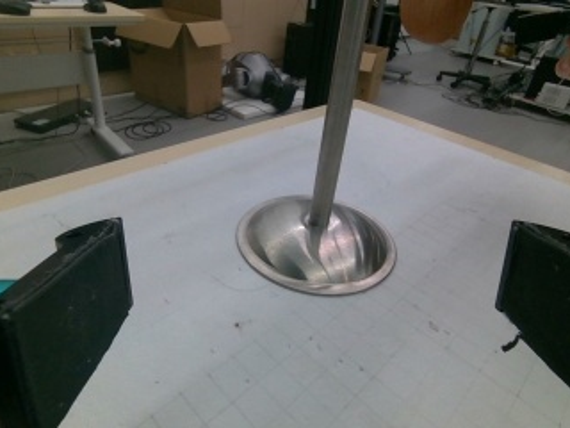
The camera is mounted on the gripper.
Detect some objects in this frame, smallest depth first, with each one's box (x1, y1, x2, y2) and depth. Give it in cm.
1. metal rod: [308, 0, 369, 228]; 27.2 cm
2. metal bowl: [237, 196, 395, 294]; 34.8 cm
3. cardboard box: [116, 0, 230, 118]; 211.5 cm
4. office chair: [436, 5, 495, 91]; 353.4 cm

